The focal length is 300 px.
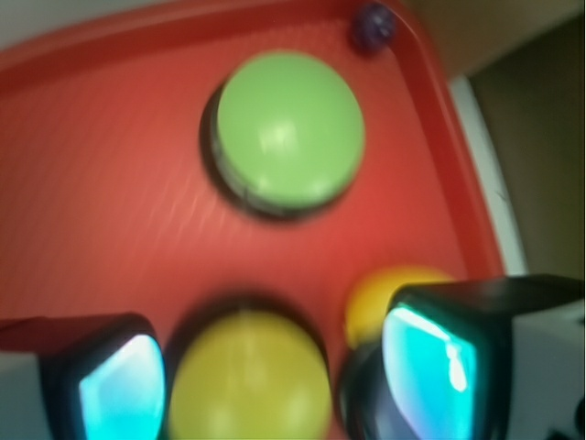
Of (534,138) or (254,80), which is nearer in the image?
(254,80)

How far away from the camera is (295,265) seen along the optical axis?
169 mm

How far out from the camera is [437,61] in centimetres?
17.8

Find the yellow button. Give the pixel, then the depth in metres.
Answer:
(248,381), 0.123 metres

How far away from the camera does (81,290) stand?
0.142 meters

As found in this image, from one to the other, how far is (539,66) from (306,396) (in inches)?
8.89

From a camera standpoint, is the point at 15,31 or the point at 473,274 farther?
the point at 473,274

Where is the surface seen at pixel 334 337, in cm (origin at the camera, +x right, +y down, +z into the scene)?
(3.2, 6.5, 17.2)

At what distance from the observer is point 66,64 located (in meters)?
0.141

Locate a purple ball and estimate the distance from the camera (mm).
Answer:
(374, 26), 163 mm

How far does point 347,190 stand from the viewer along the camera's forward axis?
7.02 inches

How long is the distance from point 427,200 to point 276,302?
0.115 metres

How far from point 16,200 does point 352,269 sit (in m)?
0.179

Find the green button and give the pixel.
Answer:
(288, 129)

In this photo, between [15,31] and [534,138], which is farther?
[534,138]

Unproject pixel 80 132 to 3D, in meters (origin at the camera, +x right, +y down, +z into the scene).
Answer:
(-0.100, -0.046, 0.146)

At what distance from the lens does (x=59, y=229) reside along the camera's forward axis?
0.464 feet

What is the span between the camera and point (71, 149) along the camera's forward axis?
0.145 meters

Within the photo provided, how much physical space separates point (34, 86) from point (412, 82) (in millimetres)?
216

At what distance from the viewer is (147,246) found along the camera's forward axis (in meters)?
0.151
